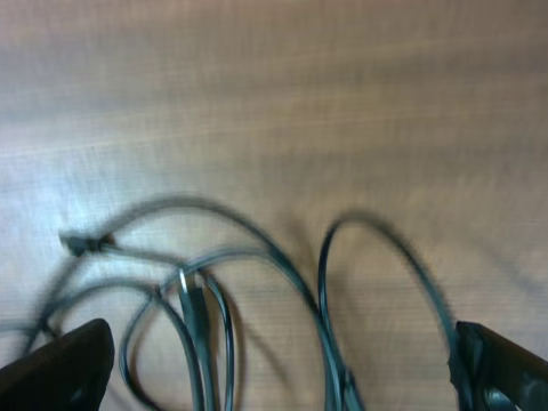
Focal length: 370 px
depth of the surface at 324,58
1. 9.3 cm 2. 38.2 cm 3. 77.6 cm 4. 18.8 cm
4. 18.8 cm

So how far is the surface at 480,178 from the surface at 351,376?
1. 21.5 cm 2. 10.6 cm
2. 10.6 cm

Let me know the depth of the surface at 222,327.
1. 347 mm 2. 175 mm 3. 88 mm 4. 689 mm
2. 175 mm

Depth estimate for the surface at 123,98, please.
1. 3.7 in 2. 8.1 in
2. 8.1 in

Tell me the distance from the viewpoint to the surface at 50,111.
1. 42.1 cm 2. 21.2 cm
2. 21.2 cm

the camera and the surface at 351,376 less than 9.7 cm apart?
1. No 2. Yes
1. No

